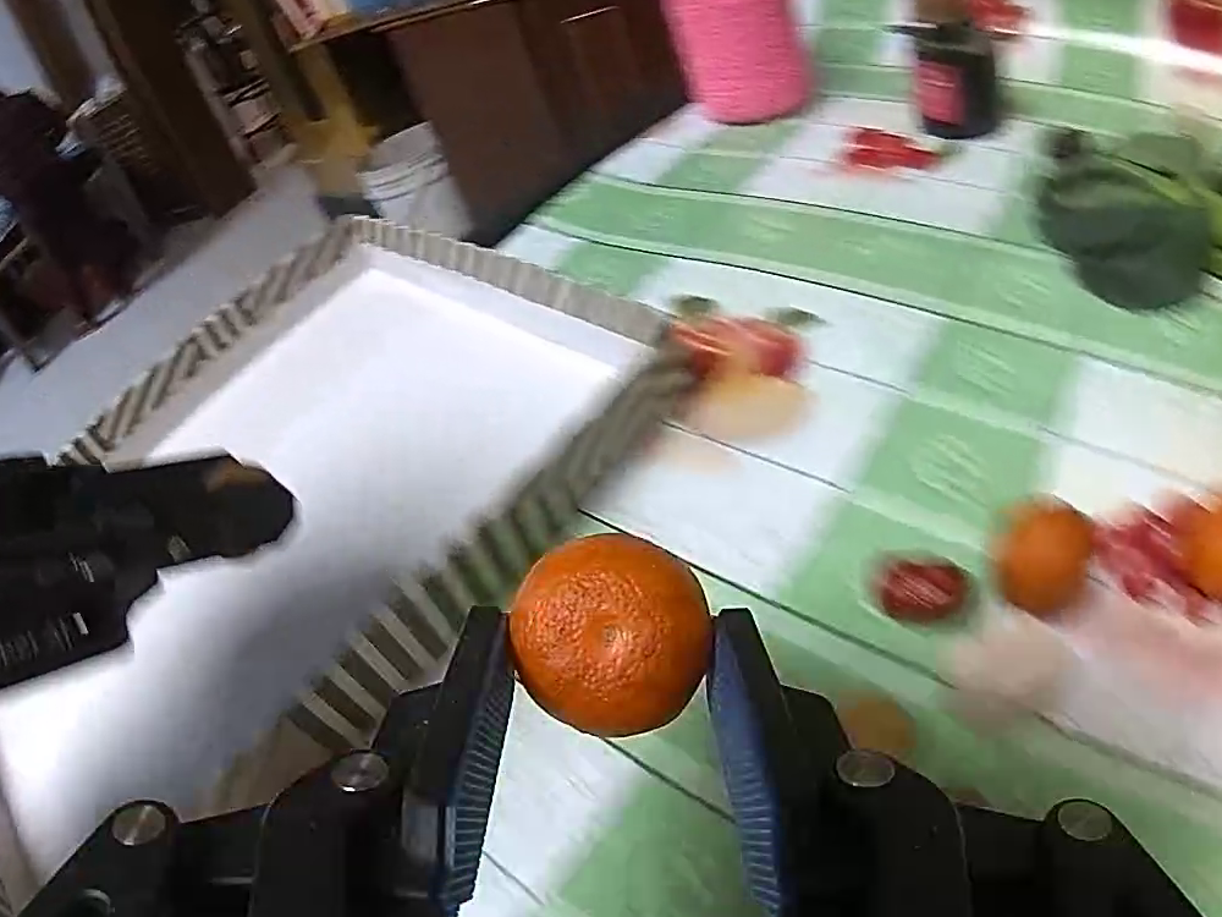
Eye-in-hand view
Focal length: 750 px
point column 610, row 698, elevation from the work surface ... 3.4 inches
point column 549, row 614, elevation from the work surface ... 3.7 inches
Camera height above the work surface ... 7.5 inches
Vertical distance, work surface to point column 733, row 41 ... 2.2 inches
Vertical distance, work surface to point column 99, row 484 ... 3.9 inches
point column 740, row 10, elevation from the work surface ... 3.0 inches
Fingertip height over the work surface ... 3.0 inches
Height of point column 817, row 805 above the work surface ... 4.2 inches
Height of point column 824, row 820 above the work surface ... 4.2 inches
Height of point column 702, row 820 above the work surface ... 0.0 inches
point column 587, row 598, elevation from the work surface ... 3.7 inches
